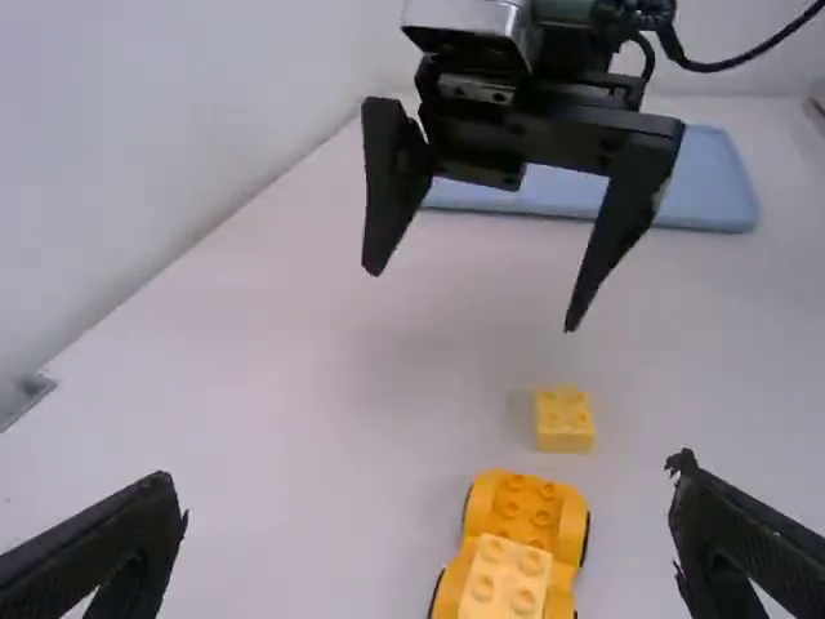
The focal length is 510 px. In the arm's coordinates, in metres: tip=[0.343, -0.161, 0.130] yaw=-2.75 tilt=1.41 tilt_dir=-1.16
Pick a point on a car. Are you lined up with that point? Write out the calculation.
Car: pixel (527, 507)
Where the gripper would land, going straight down: below the image
Offset right in the image ≈ 0.031 m
Offset up in the image ≈ 0.089 m
Image right, in the arm's axes = (cos(yaw), sin(yaw)) = (cos(-2.75), sin(-2.75)) = (-0.924, -0.382)
Image up, in the arm's axes = (-sin(yaw), cos(yaw)) = (0.382, -0.924)
Move = offset right × image right + offset up × image up = 0.031 × (-0.924, -0.382) + 0.089 × (0.382, -0.924) = (0.005, -0.094) m
Goal = tip + move = (0.343, -0.161) + (0.005, -0.094) = (0.348, -0.255) m
Length of the move = √(0.005² + (-0.094)²) = 0.094 m
Lined up (within 0.02 m)? 0.094 ≥ 0.02, so no
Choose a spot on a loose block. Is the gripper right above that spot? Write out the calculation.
Loose block: pixel (566, 421)
Where the gripper would land, going straight down: below the image
Offset right in the image ≈ 0.063 m
Offset up in the image ≈ 0.146 m
Image right, in the arm's axes = (cos(yaw), sin(yaw)) = (cos(-2.75), sin(-2.75)) = (-0.924, -0.382)
Image up, in the arm's axes = (-sin(yaw), cos(yaw)) = (0.382, -0.924)
Move = offset right × image right + offset up × image up = 0.063 × (-0.924, -0.382) + 0.146 × (0.382, -0.924) = (-0.002, -0.159) m
Goal = tip + move = (0.343, -0.161) + (-0.002, -0.159) = (0.341, -0.320) m
Length of the move = √((-0.002)² + (-0.159)²) = 0.159 m
Lined up (within 0.02 m)? 0.159 ≥ 0.02, so no
